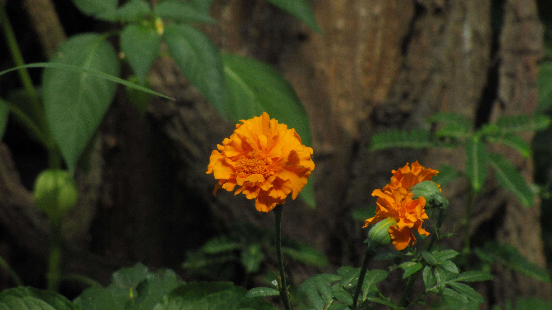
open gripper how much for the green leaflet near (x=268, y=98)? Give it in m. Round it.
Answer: 0.04 m
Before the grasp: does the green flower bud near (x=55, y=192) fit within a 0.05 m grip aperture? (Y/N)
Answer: Y
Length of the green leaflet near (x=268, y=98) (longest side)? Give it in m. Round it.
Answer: 0.10 m
